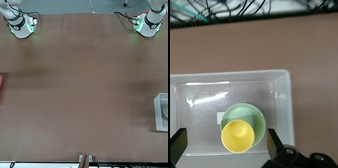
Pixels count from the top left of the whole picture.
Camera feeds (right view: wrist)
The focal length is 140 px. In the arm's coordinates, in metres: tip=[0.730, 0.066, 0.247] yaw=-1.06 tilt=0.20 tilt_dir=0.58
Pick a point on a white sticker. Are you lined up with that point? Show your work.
White sticker: at (219, 118)
Where the gripper would land: (233, 115)
Offset right in the picture: about -0.041 m
Offset up in the picture: about -0.007 m
Picture right, in the arm's axes = (cos(yaw), sin(yaw)) = (cos(-1.06), sin(-1.06)) = (0.489, -0.872)
Picture up, in the arm's axes = (-sin(yaw), cos(yaw)) = (0.872, 0.489)
Move = offset right * picture right + offset up * picture up = -0.041 * (0.489, -0.872) + (-0.007) * (0.872, 0.489) = (-0.026, 0.032) m
Target = tip + move = (0.730, 0.066) + (-0.026, 0.032) = (0.704, 0.098) m
Distance to move = sqrt((-0.026)^2 + 0.032^2) = 0.041 m
Lined up (within 0.02 m)? 0.041 >= 0.02, so no
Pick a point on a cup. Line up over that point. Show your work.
Cup: at (238, 136)
Where the gripper would land: (233, 115)
Offset right in the picture: about 0.013 m
Offset up in the picture: about -0.048 m
Picture right, in the arm's axes = (cos(yaw), sin(yaw)) = (cos(-1.06), sin(-1.06)) = (0.489, -0.872)
Picture up, in the arm's axes = (-sin(yaw), cos(yaw)) = (0.872, 0.489)
Move = offset right * picture right + offset up * picture up = 0.013 * (0.489, -0.872) + (-0.048) * (0.872, 0.489) = (-0.035, -0.035) m
Target = tip + move = (0.730, 0.066) + (-0.035, -0.035) = (0.695, 0.031) m
Distance to move = sqrt((-0.035)^2 + (-0.035)^2) = 0.049 m
Lined up already (within 0.02 m)? 0.049 >= 0.02, so no
